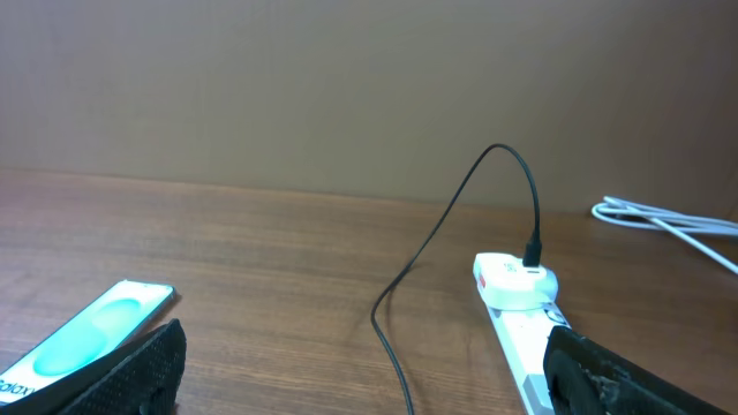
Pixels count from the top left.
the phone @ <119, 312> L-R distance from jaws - left: 23.7 cm
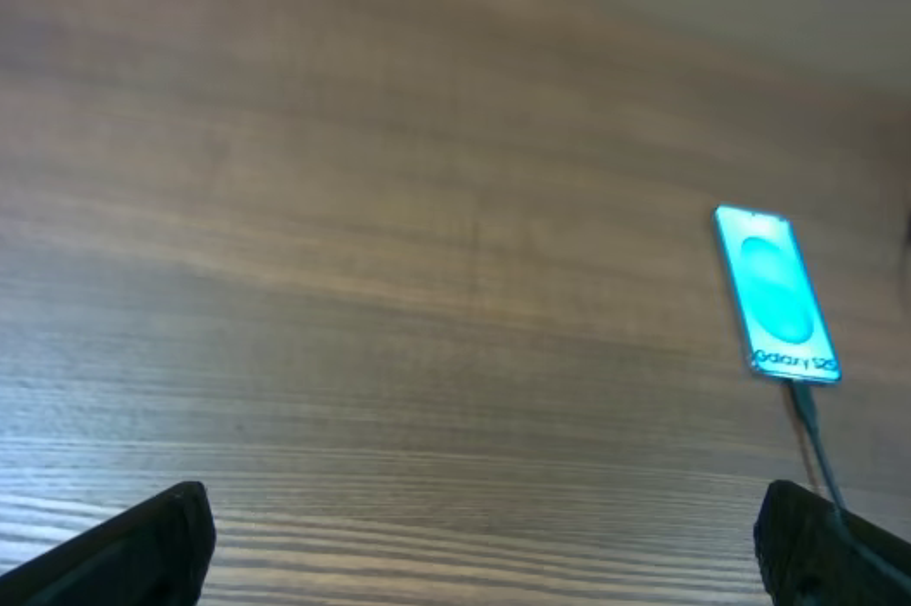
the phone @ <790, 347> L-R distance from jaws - right: 20.5 cm
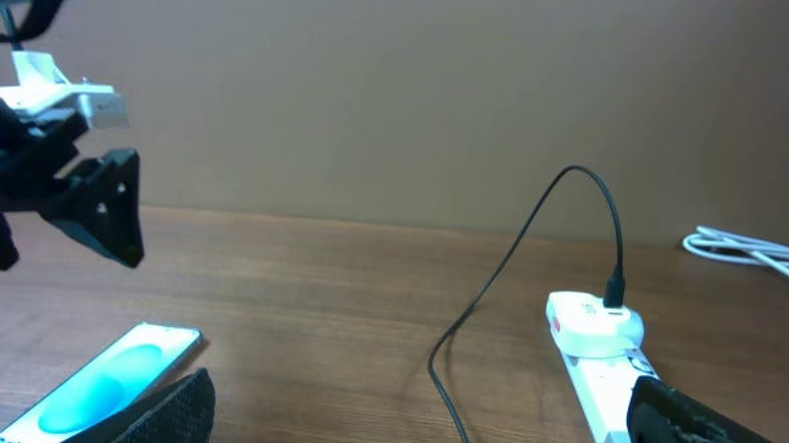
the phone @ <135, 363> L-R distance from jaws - left: 23.5 cm
